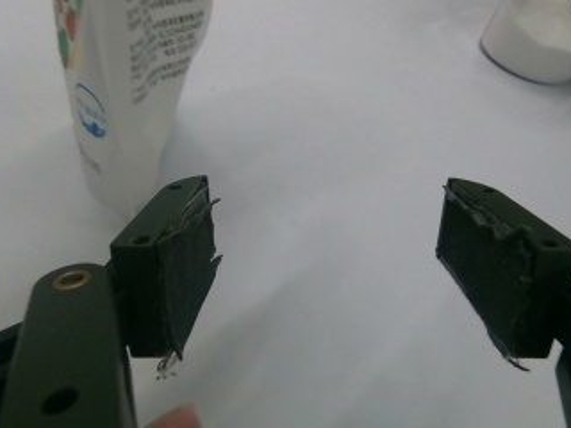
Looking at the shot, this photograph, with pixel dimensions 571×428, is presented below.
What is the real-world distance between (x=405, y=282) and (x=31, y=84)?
0.21m

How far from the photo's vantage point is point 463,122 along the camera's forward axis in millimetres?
241

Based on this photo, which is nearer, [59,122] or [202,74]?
[59,122]

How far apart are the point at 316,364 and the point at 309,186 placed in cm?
8.4

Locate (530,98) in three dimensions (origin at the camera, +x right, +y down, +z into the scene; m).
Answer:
(0.179, -0.084, 0.273)

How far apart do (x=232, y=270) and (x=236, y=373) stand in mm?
39

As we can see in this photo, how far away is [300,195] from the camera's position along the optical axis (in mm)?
181

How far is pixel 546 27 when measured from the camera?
26.2 cm

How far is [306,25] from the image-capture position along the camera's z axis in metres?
0.29

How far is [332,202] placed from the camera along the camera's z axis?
182 mm

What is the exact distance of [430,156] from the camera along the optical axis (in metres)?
0.21

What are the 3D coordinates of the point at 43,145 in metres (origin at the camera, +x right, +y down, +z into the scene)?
(-0.108, -0.031, 0.176)

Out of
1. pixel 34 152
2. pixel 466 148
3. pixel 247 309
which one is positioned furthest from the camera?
pixel 466 148

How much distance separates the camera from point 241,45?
0.836 feet

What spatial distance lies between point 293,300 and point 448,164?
12.4cm

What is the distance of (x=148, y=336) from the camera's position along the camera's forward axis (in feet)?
0.25

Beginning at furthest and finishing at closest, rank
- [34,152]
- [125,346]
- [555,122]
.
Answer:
[555,122]
[34,152]
[125,346]

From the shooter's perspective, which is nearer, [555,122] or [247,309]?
[247,309]

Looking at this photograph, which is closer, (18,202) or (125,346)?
(125,346)

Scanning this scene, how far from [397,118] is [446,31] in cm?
15.2

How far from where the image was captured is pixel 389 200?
0.19m

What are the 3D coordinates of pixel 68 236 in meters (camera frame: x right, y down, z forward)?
(-0.082, 0.009, 0.150)

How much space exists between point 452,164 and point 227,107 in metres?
0.13
